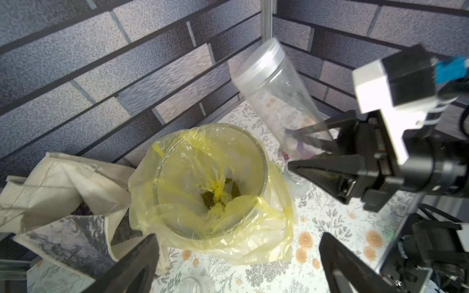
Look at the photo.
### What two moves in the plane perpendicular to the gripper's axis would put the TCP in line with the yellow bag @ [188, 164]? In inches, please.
left: 4.7 inches and down: 5.3 inches

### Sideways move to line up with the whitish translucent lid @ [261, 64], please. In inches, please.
right: 0.8 inches

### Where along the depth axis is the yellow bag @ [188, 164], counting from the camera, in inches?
16.1 inches

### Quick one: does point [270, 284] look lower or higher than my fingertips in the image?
lower

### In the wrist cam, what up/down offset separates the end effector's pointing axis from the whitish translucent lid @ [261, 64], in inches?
up: 3.2 inches

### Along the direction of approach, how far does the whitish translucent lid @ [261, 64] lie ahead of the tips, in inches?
3.8 inches

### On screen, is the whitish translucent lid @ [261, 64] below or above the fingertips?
above

